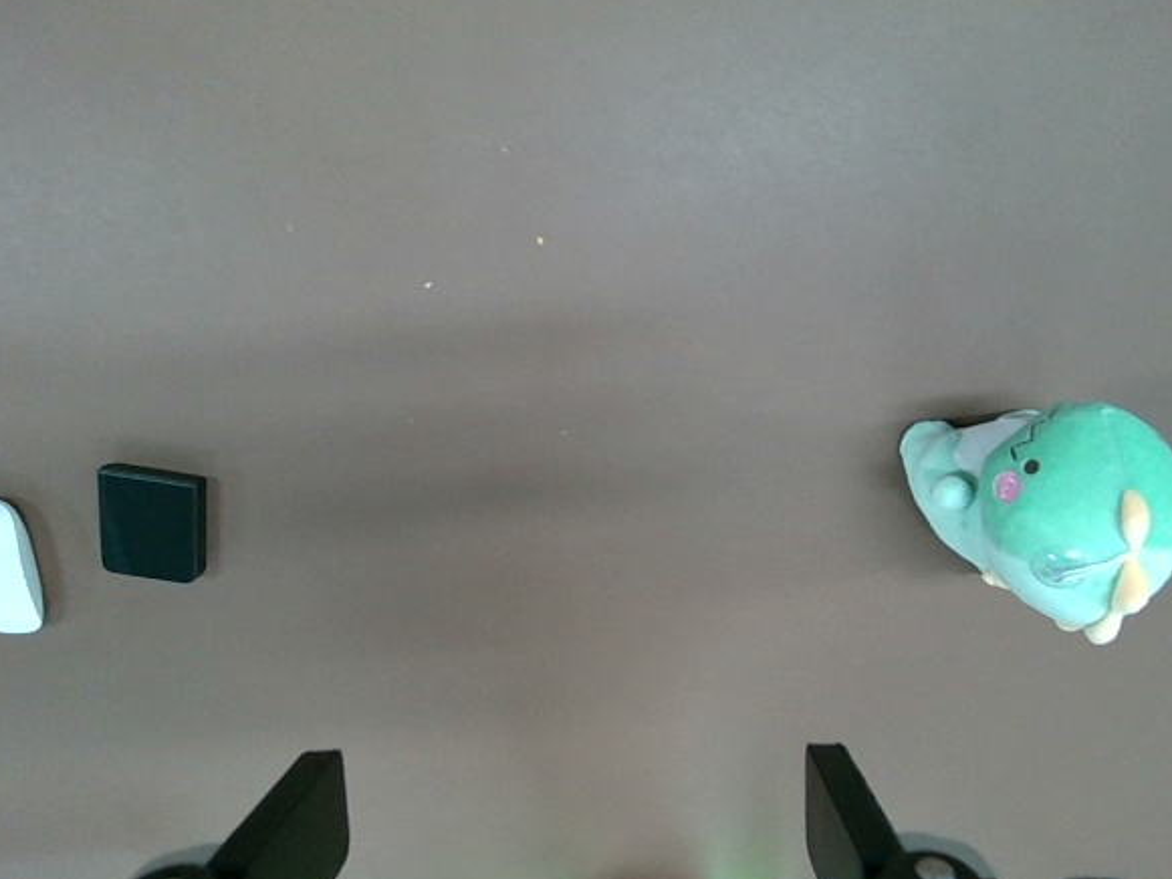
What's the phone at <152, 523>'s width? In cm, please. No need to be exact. About 8 cm.
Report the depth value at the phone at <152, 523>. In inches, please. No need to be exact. About 23 in.
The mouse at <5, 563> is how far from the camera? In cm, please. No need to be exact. About 59 cm.
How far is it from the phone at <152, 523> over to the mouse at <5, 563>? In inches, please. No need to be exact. About 5 in.
